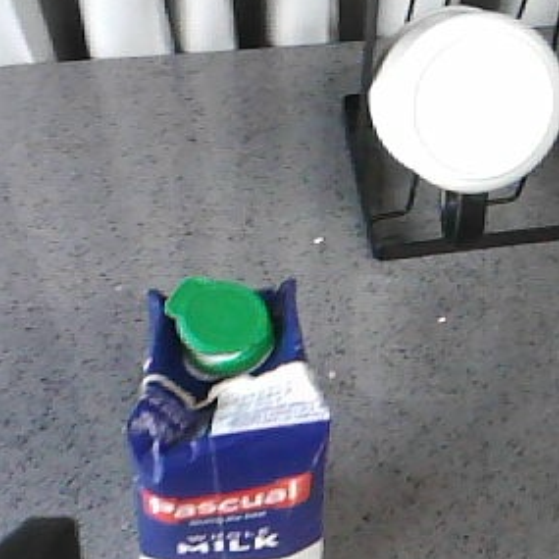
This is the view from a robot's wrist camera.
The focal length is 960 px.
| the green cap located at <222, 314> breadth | 3.0 centimeters. |
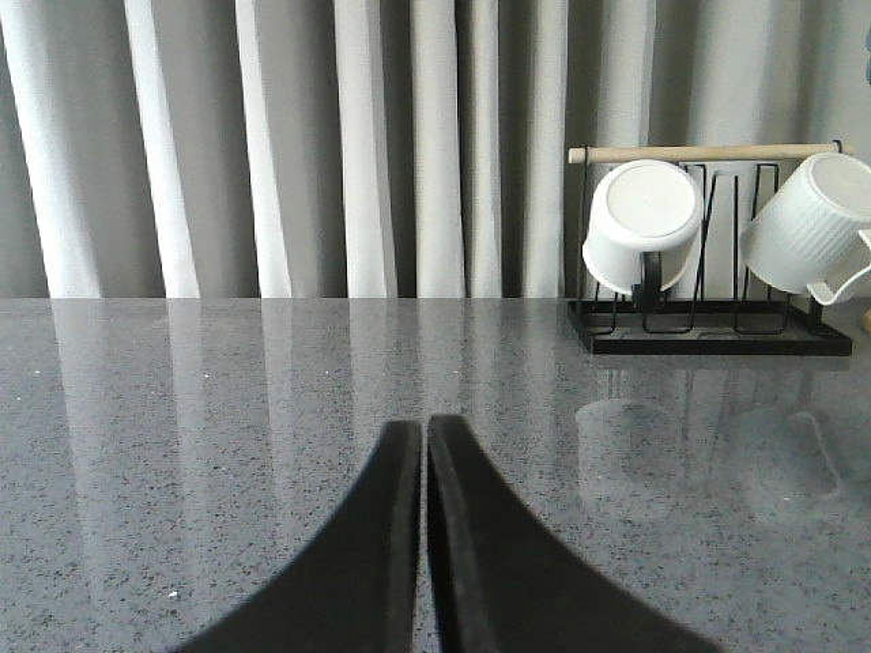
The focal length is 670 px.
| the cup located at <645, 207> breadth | 8.5 centimeters. |
